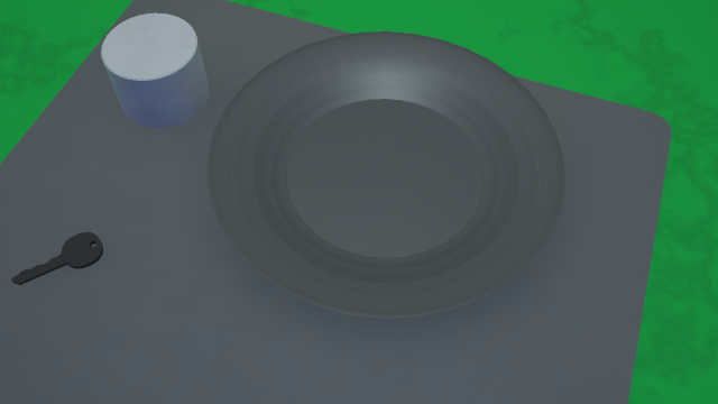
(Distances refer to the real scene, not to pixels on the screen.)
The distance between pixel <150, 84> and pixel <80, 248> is 10.5 centimetres.
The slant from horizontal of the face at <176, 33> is 0°.
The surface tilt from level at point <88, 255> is 1°.
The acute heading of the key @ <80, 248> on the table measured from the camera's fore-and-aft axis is 60°.
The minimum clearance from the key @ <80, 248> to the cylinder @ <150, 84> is 8.4 centimetres.
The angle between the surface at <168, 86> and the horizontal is 90°.
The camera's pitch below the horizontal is 56°.
